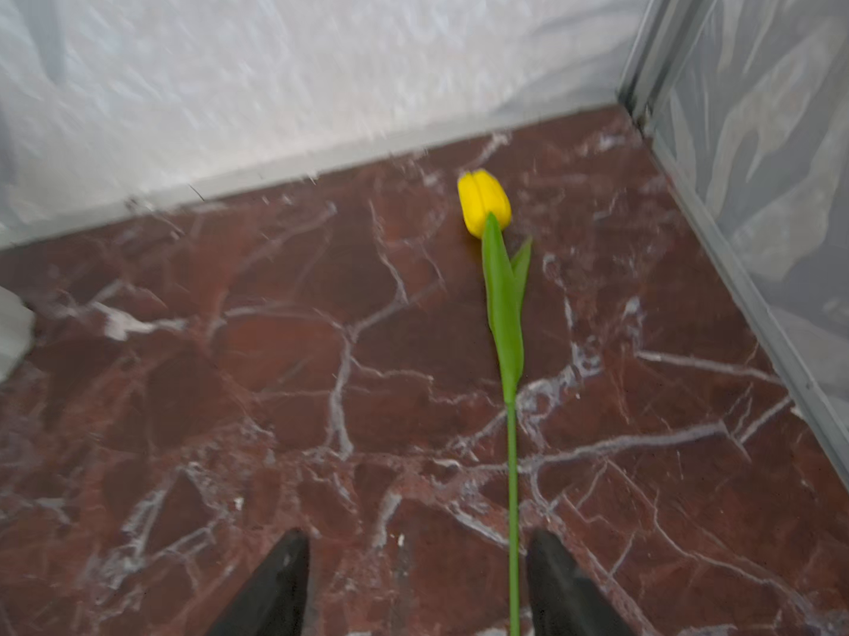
Left/right offset of the thin green tulip stem seen at (513, 466) with respect to the end effector, in mm?
Answer:
Best guess: 62 mm right.
How far in front of the tool tip does the thin green tulip stem seen at (513, 466) sit along the gripper's pointing direction, ignoring sideways offset, in mm?
Answer:
Roughly 115 mm.
